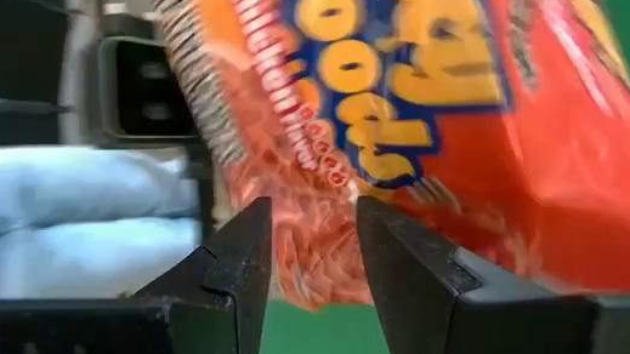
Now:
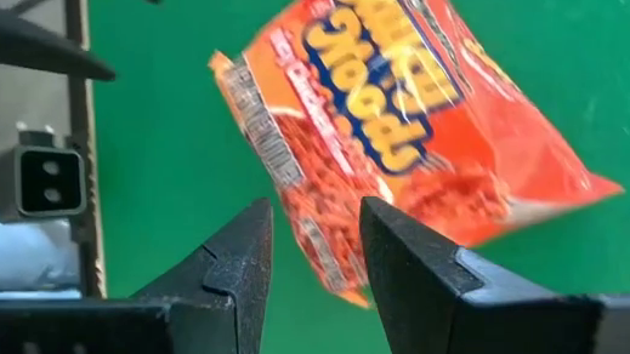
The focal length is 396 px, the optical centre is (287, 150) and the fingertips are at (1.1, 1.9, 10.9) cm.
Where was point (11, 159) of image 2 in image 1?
[93, 55]
